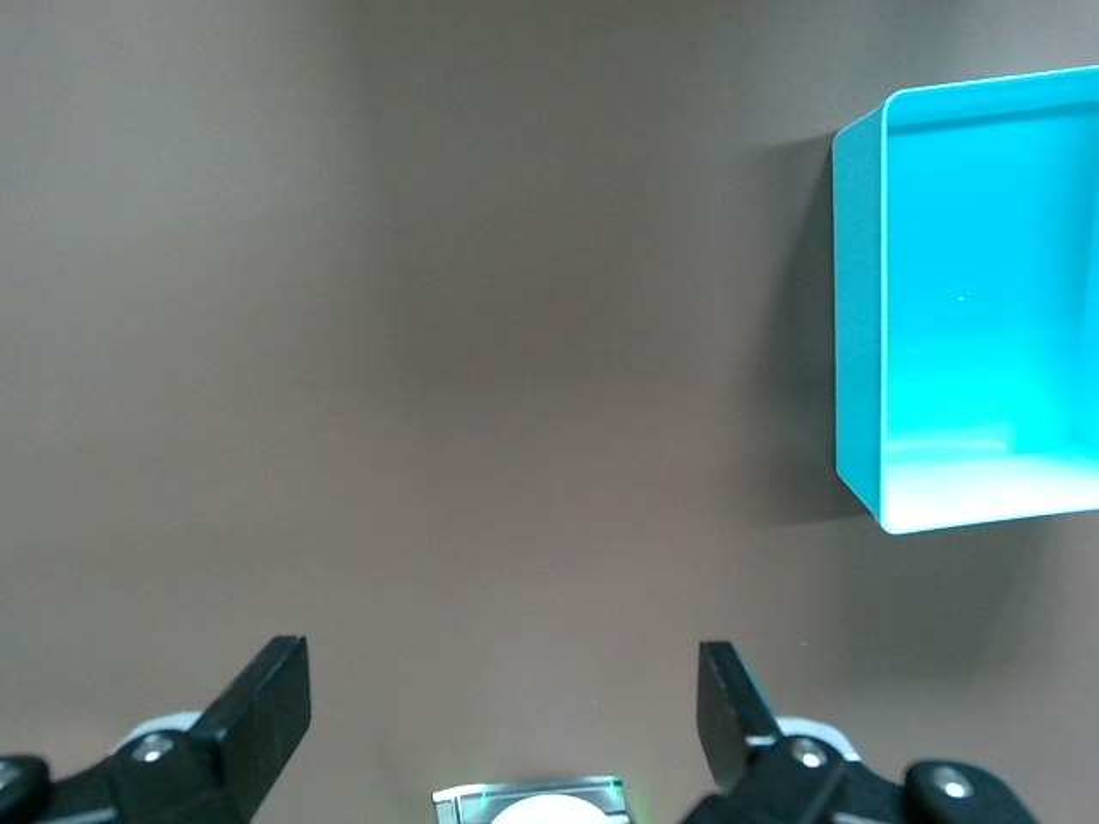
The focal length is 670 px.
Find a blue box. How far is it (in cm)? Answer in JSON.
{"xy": [967, 181], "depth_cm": 54.9}
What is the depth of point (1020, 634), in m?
0.66
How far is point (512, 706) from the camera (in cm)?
66.2
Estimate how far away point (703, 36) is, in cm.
51.5
